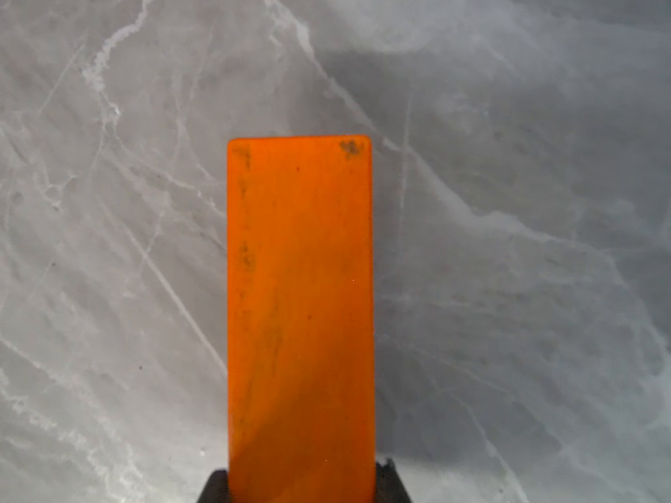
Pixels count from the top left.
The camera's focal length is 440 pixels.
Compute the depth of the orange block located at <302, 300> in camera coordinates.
Around 8.5 cm.
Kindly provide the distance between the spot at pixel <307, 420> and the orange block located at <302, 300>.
Around 2.2 cm.
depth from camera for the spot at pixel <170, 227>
Around 12.4 cm.
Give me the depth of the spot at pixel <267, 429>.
Around 8.5 cm.
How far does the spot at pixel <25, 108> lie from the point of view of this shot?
Around 12.5 cm.
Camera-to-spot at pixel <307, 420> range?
Around 8.6 cm.
